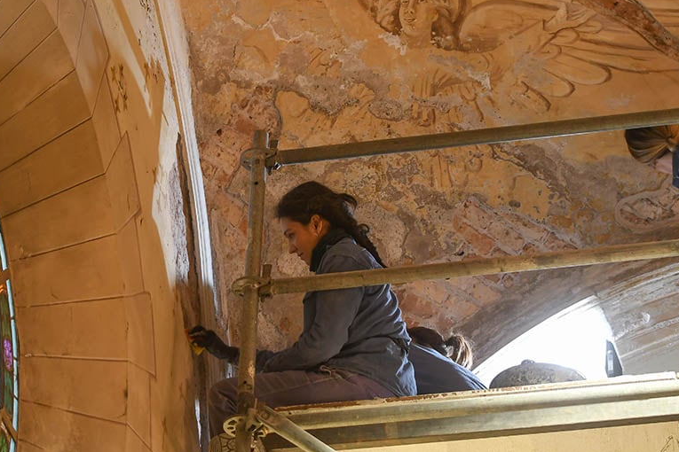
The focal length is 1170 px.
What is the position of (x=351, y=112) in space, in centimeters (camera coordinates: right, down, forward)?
(7, -68, 693)

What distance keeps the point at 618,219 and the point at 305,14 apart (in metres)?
2.39

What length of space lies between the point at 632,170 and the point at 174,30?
3096 millimetres

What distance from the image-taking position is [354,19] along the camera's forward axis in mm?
6780

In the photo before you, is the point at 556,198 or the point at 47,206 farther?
the point at 556,198

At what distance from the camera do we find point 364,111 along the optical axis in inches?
274

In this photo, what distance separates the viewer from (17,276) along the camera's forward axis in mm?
4419

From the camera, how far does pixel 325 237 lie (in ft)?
16.9

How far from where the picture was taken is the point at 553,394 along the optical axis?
13.5ft

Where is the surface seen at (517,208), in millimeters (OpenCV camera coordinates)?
(1113, -108, 7292)

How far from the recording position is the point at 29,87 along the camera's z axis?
4.23 metres

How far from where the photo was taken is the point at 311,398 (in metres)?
4.67

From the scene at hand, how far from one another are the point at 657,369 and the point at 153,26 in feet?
15.7

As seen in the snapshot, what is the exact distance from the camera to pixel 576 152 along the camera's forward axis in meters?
7.31

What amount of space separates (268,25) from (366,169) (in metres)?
1.11

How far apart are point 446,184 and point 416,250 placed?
0.44 m

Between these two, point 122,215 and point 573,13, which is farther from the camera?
point 573,13

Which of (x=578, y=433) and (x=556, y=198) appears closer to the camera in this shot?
(x=578, y=433)

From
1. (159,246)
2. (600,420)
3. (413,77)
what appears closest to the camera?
(600,420)

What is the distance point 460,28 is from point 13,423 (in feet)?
12.5

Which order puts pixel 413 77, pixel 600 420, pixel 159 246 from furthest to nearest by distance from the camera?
1. pixel 413 77
2. pixel 159 246
3. pixel 600 420

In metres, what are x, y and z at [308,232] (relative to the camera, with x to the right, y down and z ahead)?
(-0.14, 0.03, 5.21)

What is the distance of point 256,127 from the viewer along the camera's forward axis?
6679mm
